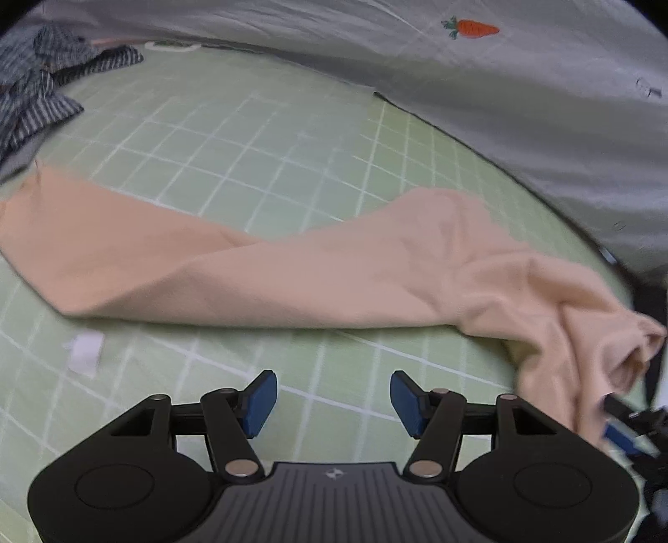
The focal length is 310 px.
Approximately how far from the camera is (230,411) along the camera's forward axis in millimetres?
85

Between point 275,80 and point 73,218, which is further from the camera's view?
point 275,80

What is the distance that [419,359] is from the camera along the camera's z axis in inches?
8.63

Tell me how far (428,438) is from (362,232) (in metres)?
0.201

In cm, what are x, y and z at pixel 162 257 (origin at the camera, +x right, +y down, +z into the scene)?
(-11.4, -3.2, 18.4)

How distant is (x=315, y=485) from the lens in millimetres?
56

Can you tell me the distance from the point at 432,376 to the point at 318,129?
26.4 centimetres

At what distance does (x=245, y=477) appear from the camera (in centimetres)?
5.7

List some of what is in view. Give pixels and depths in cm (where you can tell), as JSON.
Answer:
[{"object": "dark checked shirt", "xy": [37, 92]}, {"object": "green grid mat", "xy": [272, 138], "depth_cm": 26.5}, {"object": "peach garment", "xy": [334, 272], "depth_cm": 22.5}, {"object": "small white scrap", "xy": [85, 353], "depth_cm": 14.5}]

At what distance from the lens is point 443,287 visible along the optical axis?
0.827 ft

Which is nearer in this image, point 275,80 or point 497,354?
point 497,354

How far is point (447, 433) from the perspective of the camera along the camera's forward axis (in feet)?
0.242

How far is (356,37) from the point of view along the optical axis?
0.299 m

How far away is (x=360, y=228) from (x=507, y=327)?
149 millimetres

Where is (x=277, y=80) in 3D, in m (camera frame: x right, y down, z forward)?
(-0.071, -0.286, 0.317)

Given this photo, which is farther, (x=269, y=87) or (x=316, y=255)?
(x=269, y=87)

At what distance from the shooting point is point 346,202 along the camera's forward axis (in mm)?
259

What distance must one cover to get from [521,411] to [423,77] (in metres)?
0.427
